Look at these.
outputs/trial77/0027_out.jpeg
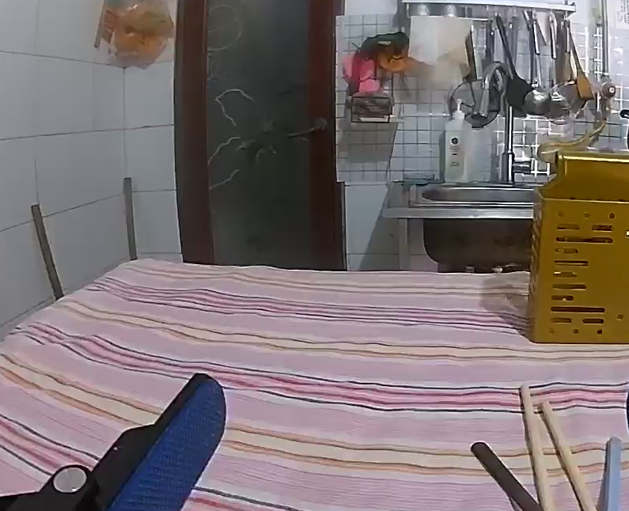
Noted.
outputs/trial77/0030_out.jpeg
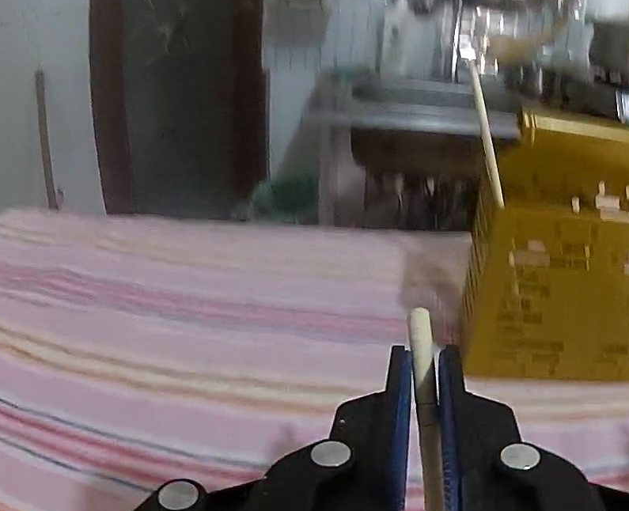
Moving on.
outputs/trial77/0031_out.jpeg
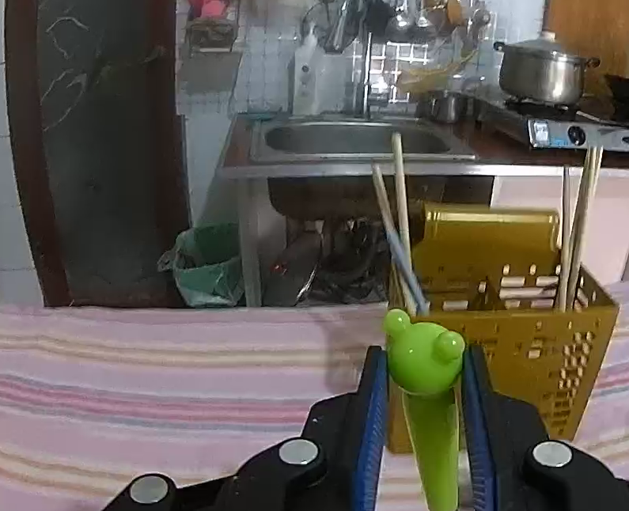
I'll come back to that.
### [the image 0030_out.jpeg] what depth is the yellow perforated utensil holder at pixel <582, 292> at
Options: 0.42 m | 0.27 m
0.27 m

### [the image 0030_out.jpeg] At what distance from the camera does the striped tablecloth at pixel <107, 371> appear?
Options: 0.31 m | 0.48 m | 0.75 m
0.31 m

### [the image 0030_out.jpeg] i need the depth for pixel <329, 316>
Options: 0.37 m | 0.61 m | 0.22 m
0.37 m

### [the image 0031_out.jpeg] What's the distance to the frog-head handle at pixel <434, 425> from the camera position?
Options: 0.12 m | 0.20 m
0.12 m

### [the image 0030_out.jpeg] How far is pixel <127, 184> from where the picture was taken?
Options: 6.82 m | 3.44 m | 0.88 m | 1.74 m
1.74 m

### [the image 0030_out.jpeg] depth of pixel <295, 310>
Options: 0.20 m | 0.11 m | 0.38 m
0.38 m

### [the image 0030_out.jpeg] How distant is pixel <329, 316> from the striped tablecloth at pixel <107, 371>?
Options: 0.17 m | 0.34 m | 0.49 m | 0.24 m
0.17 m

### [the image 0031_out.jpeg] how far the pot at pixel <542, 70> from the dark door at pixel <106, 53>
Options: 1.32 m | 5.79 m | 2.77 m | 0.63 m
1.32 m

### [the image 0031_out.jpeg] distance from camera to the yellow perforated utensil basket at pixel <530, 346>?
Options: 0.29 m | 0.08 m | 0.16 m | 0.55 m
0.29 m

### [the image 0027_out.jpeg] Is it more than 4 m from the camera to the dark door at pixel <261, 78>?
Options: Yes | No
No

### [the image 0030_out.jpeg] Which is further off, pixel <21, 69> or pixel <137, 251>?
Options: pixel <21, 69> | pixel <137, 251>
pixel <21, 69>

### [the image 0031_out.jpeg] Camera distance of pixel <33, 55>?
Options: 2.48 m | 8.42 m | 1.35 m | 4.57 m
1.35 m

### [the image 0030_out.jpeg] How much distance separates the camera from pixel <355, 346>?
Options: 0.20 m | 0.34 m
0.34 m

